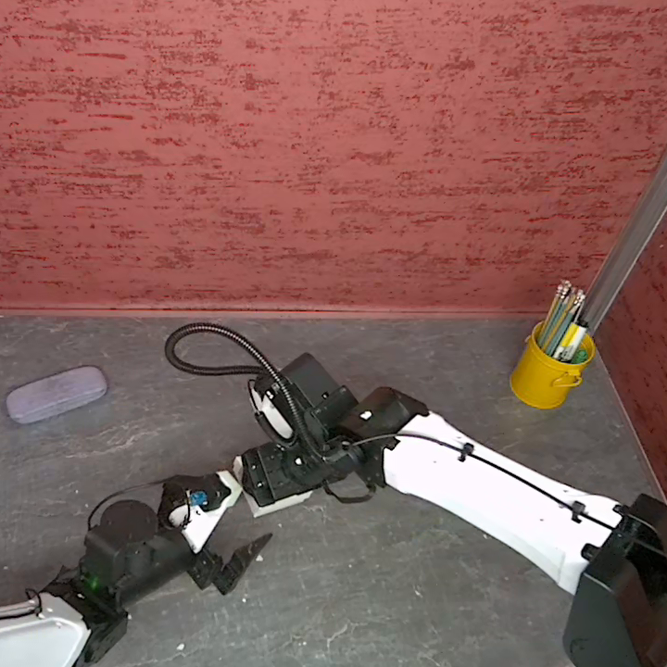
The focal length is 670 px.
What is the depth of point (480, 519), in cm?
54.5
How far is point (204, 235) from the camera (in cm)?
112.2
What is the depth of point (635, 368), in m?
1.151
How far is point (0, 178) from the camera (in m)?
1.044
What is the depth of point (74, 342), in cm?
119.6
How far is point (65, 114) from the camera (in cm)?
95.6
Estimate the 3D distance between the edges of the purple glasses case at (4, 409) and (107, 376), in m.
0.171
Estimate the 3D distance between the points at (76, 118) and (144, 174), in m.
0.129
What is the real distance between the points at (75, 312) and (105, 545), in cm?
67.9
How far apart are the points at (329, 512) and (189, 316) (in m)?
0.481
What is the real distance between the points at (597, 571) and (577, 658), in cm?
10.3
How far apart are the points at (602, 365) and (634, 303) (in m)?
0.134
